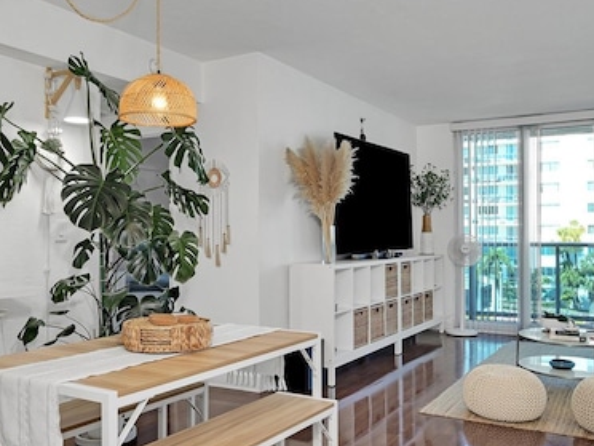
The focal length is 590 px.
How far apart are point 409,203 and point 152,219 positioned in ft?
13.6

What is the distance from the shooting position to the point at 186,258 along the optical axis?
11.8ft

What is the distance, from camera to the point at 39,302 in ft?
12.1

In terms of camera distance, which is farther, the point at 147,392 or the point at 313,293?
the point at 313,293

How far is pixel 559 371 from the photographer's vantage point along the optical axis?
4184 millimetres

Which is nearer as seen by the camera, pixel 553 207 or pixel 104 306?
pixel 104 306

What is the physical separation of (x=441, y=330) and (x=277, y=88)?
3.93 meters

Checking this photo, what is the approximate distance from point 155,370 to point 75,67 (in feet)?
6.53

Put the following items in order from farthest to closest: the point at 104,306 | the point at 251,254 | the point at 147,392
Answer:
the point at 251,254
the point at 104,306
the point at 147,392

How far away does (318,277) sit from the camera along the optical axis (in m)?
4.68

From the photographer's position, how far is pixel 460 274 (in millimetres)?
7289

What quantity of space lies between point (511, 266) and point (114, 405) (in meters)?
6.21

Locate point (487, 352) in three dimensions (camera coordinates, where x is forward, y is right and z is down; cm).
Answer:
(587, 193, 131)

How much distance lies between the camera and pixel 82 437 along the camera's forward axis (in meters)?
3.24

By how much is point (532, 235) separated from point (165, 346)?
18.7 feet

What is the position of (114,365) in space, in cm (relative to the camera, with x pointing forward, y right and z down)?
(202, -64, 50)

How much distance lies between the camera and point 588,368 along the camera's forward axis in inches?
170

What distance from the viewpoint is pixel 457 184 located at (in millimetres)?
7318

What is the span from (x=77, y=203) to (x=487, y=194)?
5.32 m

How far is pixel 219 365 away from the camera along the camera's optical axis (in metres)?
2.05

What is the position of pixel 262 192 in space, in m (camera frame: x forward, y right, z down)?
(4.56, -0.27, -0.23)

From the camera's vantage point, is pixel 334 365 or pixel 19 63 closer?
pixel 19 63

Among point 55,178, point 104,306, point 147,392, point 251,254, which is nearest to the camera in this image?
point 147,392
